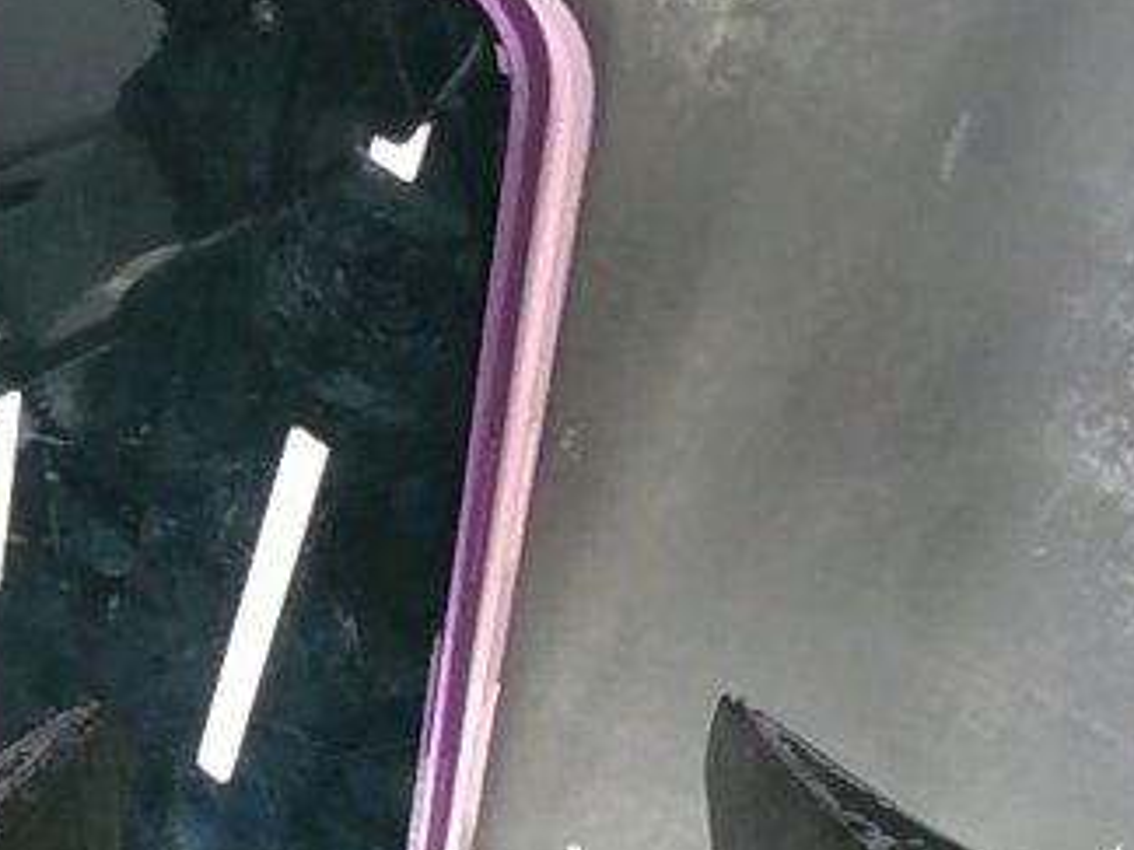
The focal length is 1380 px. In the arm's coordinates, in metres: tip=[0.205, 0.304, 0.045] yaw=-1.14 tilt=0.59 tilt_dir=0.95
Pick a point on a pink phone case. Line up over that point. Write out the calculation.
Pink phone case: pixel (547, 64)
Where the gripper would land: (442, 700)
Gap right in the image ≈ 0.009 m
Gap up in the image ≈ 0.068 m
Image right, in the arm's axes = (cos(yaw), sin(yaw)) = (cos(-1.14), sin(-1.14)) = (0.418, -0.909)
Image up, in the arm's axes = (-sin(yaw), cos(yaw)) = (0.909, 0.418)
Move = gap right · image right + gap up · image up = 0.009 · (0.418, -0.909) + 0.068 · (0.909, 0.418) = (0.066, 0.020) m
Goal = tip + move = (0.205, 0.304) + (0.066, 0.020) = (0.271, 0.324) m
Length of the move = √(0.066² + 0.020²) = 0.069 m
Lined up already (within 0.02 m)? 0.069 ≥ 0.02, so no
